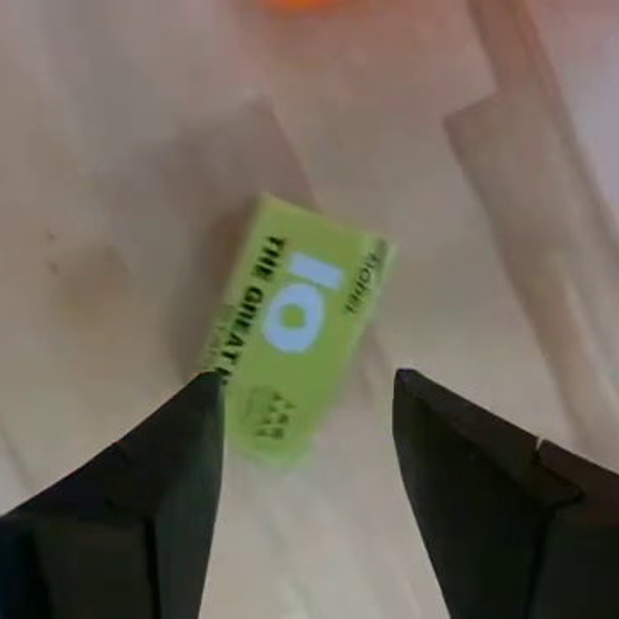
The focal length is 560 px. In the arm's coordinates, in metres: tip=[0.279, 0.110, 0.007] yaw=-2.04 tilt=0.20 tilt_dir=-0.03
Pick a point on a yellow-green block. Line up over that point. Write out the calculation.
Yellow-green block: at (296, 351)
Spot straight below the gripper: (321, 384)
Offset right in the image ≈ -0.006 m
Offset up in the image ≈ 0.007 m
Image right, in the arm's axes = (cos(yaw), sin(yaw)) = (cos(-2.04), sin(-2.04)) = (-0.452, -0.892)
Image up, in the arm's axes = (-sin(yaw), cos(yaw)) = (0.892, -0.452)
Move = offset right × image right + offset up × image up = -0.006 × (-0.452, -0.892) + 0.007 × (0.892, -0.452) = (0.009, 0.002) m
Goal = tip + move = (0.279, 0.110) + (0.009, 0.002) = (0.288, 0.112) m
Length of the move = √(0.009² + 0.002²) = 0.009 m
Lined up already (within 0.02 m)? 0.009 < 0.02, so yes
